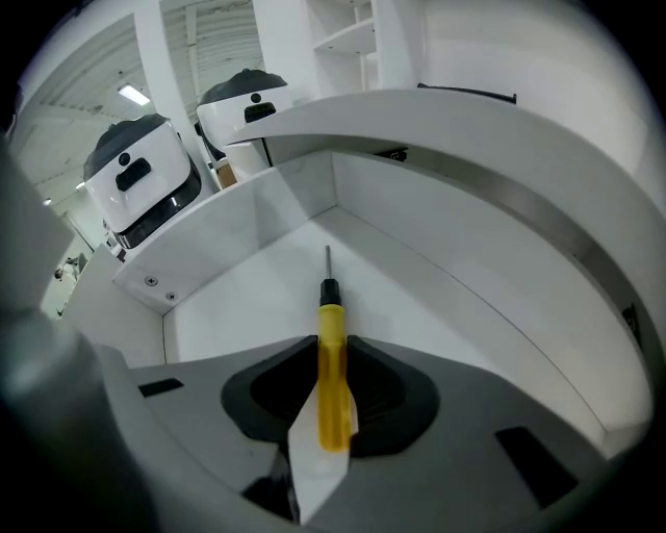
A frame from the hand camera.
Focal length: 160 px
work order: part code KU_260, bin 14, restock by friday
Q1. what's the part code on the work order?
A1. the part code is KU_260.

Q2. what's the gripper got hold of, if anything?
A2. a screwdriver with a yellow handle

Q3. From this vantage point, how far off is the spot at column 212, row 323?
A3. Its depth is about 11.4 cm.

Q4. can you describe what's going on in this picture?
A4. a fisheye view shows a gripper with black pads holding a yellow-handled screwdriver over an open, empty-looking white drawer. behind it are a couple of rounded white and black machines and some white shelving. the room looks bright, with ceiling lights on.

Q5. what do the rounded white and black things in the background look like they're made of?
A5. glossy plastic

